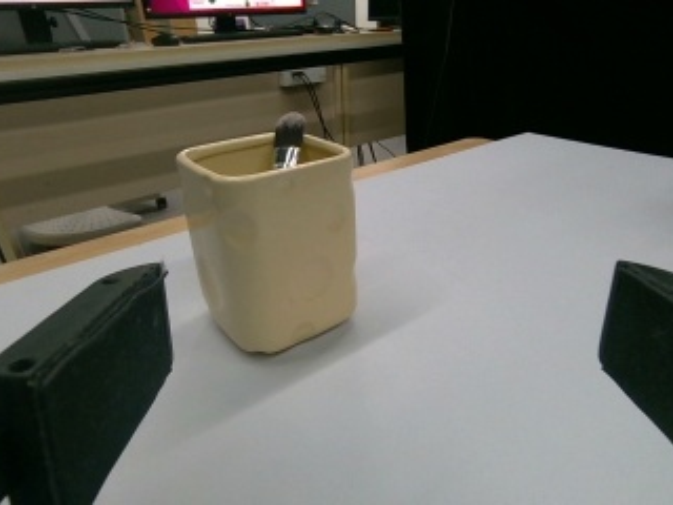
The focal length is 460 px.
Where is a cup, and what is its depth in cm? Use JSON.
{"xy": [270, 245], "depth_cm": 23.2}
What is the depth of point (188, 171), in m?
0.239
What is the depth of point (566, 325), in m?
0.280
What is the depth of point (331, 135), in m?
1.796
